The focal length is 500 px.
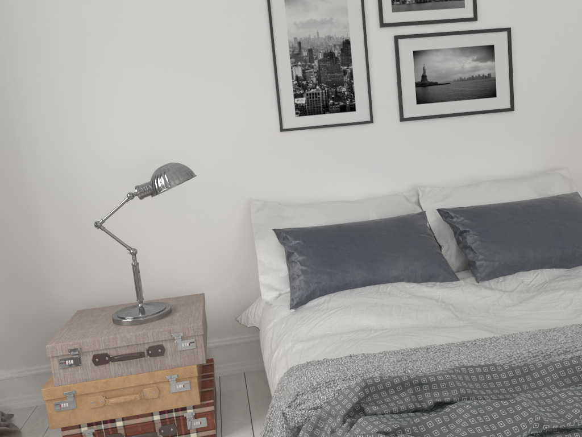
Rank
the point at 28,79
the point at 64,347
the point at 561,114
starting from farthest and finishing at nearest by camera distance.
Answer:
the point at 561,114, the point at 28,79, the point at 64,347

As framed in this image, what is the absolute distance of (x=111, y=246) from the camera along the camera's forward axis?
2786 mm

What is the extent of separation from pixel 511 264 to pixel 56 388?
2116mm

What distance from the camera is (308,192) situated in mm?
2920

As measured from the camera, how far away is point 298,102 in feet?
9.34

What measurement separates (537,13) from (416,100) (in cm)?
92

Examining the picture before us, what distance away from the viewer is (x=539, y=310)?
2.00 metres

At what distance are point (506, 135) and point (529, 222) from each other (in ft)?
2.54

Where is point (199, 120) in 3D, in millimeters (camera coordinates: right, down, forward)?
(-504, -538, 2783)

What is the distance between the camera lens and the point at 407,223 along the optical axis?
2520mm

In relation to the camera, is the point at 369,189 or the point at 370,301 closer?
the point at 370,301

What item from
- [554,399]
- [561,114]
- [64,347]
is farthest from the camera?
[561,114]

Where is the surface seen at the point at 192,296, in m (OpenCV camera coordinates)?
(-0.52, 0.41, 2.64)

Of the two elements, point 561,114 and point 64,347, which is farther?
point 561,114

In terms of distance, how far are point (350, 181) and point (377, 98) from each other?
0.50 metres

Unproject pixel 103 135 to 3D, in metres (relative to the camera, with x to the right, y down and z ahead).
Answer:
(-1.01, -0.45, 2.72)

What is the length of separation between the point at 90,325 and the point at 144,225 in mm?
670

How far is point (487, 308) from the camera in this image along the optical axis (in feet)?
6.93

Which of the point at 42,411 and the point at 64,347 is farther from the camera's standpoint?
the point at 42,411

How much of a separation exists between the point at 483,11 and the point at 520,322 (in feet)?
6.29

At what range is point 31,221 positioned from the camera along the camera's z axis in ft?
8.89

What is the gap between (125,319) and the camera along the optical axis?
7.42ft

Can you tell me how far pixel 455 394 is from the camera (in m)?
1.30
